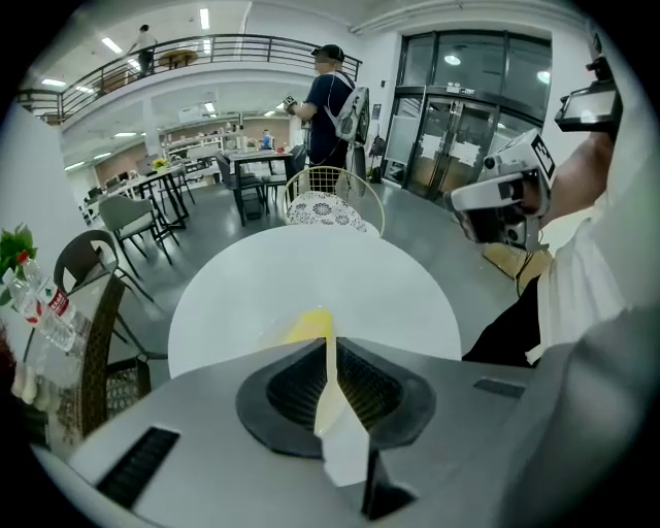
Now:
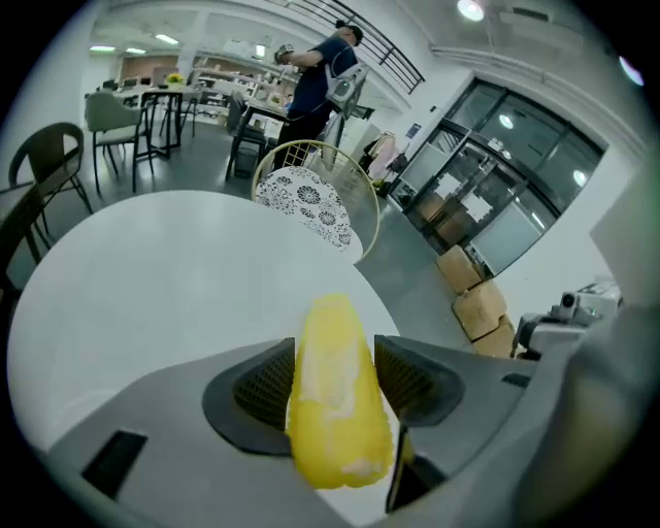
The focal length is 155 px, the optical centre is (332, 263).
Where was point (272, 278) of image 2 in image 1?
[336, 254]
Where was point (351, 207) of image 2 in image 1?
[355, 204]
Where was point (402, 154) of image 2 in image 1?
[377, 136]
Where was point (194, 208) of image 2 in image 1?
[275, 238]
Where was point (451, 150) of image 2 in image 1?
[418, 111]
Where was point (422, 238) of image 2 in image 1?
[430, 203]
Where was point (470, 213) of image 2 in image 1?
[463, 161]
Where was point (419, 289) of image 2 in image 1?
[445, 249]
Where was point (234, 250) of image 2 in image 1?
[310, 248]
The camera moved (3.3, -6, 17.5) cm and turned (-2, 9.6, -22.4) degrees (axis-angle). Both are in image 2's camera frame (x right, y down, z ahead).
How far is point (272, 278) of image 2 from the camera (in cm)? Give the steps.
Match in image 1: (336, 254)
Lens distortion: small
Corrected for the turn = (336, 254) rotated by (2, -9.6, 22.4) degrees = (315, 246)
Shift in x = 315 − 272 = 43 px
Pixels from centre = 315 − 332 = -17 px
Depth = (focal length × move right − pixels from centre × move ahead) / shift = (155 × 3.3 − (-17) × 17.5) / 43 = (511.5 − (-297.5)) / 43 = 809 / 43 = 18.8 cm
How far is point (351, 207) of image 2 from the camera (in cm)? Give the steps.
Match in image 1: (355, 204)
Lens distortion: small
Corrected for the turn = (355, 204) rotated by (2, -9.6, 22.4) degrees = (351, 207)
Shift in x = 351 − 351 = 0 px, too small to triangulate
Depth by eye ≈ 239.7 cm
